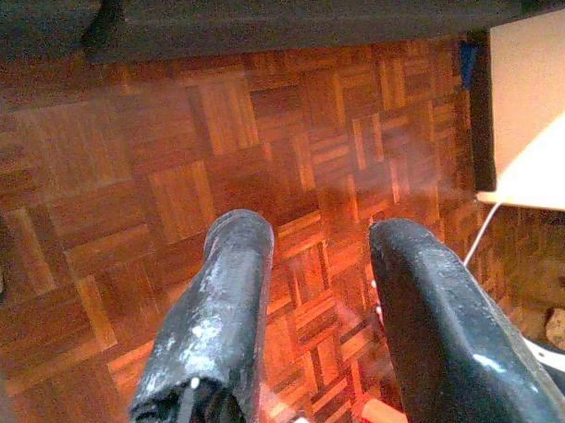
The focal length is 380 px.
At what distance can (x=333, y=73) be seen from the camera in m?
0.809

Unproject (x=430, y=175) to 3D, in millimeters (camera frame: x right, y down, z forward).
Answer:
(443, -110, 1103)

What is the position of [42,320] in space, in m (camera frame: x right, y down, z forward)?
(-0.369, 0.168, 0.560)

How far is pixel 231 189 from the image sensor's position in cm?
71.0

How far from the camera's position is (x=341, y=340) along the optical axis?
95.3 centimetres

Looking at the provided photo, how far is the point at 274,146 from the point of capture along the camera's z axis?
75.2cm

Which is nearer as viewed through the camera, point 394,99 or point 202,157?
point 202,157

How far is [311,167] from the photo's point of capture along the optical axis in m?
0.814

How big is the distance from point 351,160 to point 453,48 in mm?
486

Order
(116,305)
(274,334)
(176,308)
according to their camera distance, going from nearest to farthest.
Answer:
(176,308) → (116,305) → (274,334)

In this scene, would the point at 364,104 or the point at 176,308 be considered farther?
the point at 364,104

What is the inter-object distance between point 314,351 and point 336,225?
0.309 meters

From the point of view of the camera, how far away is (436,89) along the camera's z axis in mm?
1024

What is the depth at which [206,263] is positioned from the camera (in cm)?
7.1

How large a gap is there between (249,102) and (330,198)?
29.8 centimetres

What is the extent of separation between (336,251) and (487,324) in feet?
2.773

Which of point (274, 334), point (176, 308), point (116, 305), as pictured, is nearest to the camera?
point (176, 308)

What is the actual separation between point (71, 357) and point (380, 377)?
2.842 feet

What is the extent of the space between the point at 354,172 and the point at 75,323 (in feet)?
2.150

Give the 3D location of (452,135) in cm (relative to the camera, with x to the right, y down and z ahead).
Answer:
(52.5, -23.6, 113.3)

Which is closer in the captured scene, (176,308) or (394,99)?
(176,308)

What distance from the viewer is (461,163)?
3.977ft

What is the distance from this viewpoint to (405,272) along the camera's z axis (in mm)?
74
